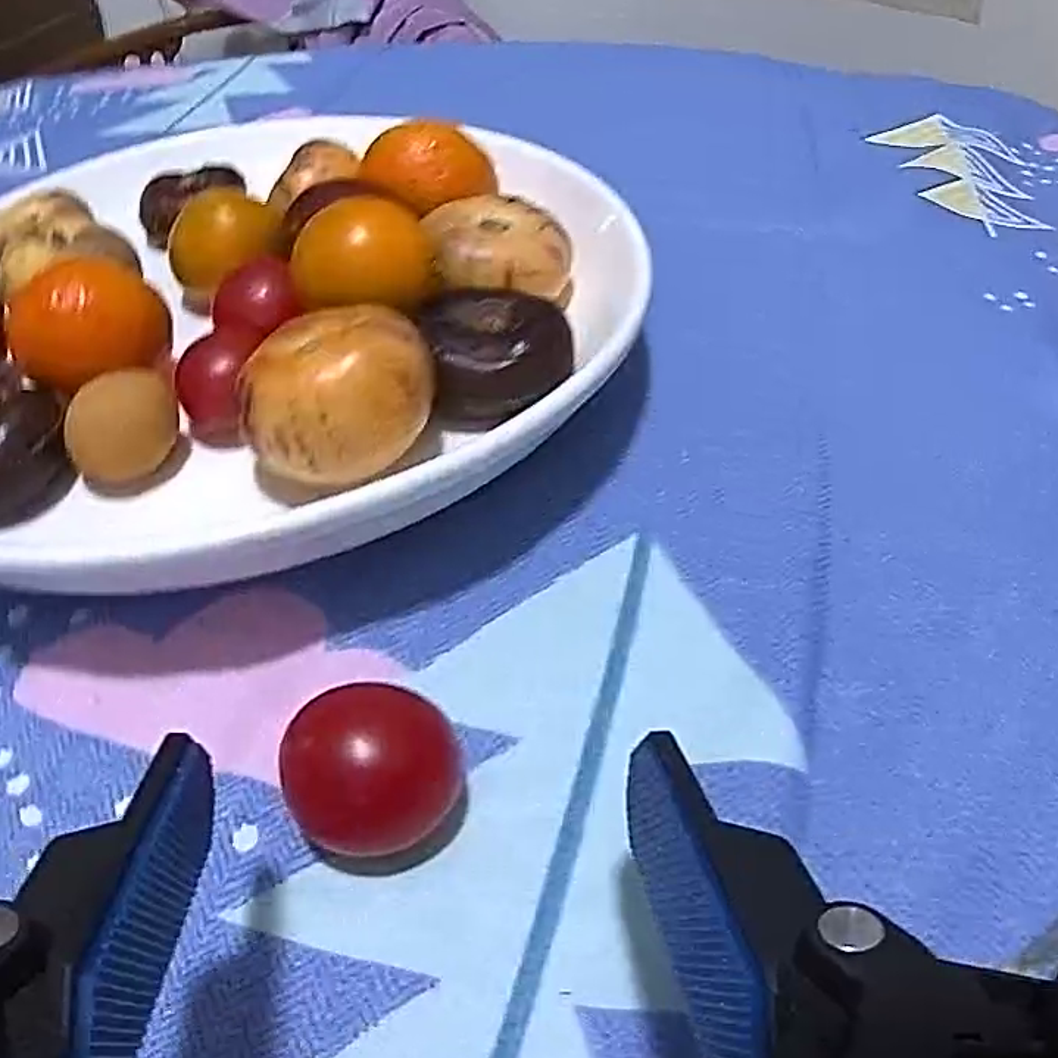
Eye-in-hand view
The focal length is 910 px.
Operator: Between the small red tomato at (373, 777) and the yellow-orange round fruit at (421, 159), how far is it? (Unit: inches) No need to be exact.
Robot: 8 inches.
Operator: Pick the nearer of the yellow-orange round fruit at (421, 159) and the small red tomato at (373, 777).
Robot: The small red tomato.
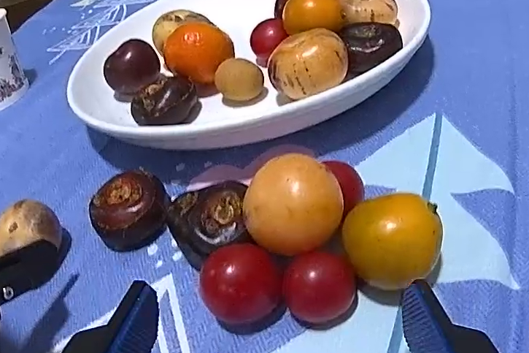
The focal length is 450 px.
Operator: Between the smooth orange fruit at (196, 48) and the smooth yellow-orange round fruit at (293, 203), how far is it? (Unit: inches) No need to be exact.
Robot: 6 inches.
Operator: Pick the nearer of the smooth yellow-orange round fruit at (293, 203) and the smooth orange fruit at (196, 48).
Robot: The smooth yellow-orange round fruit.
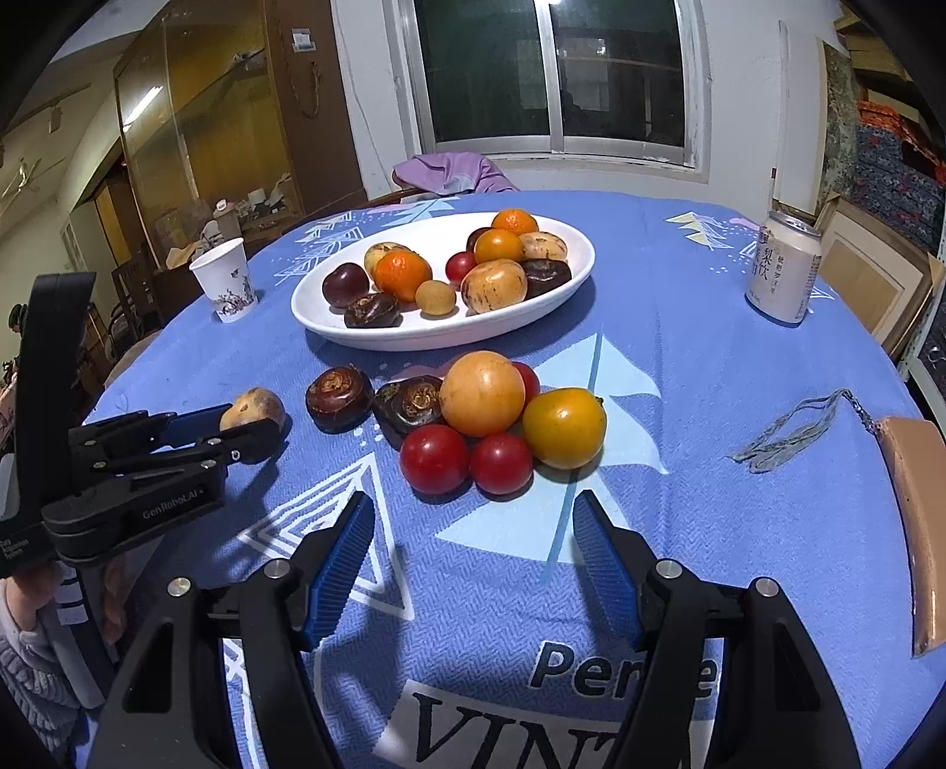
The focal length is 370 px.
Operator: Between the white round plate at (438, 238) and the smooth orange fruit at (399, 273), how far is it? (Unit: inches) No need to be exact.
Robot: 6 inches.
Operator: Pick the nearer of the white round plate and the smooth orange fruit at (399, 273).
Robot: The smooth orange fruit.
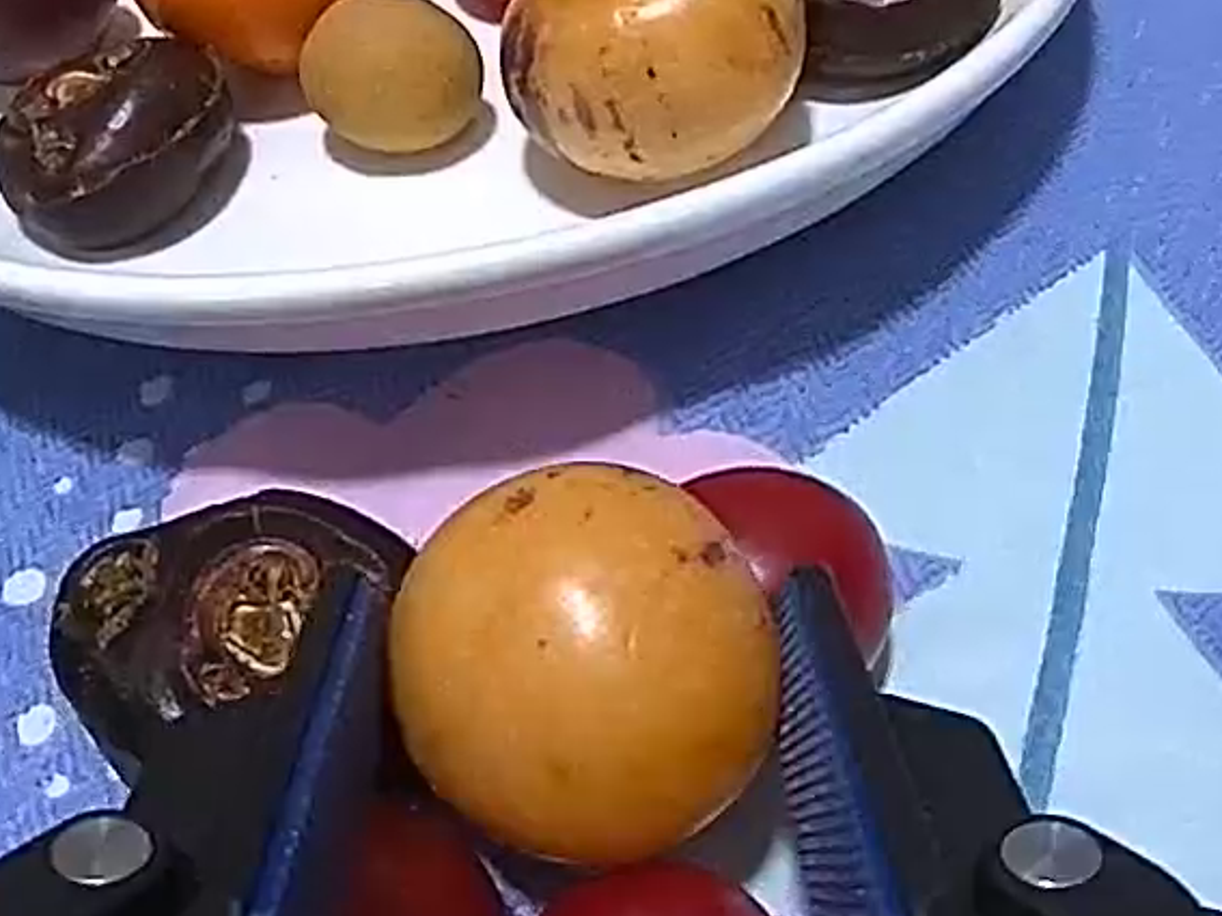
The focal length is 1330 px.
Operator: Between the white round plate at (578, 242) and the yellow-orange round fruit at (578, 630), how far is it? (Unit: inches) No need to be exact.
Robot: 2 inches.
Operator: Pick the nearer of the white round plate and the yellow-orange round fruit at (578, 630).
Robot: The yellow-orange round fruit.
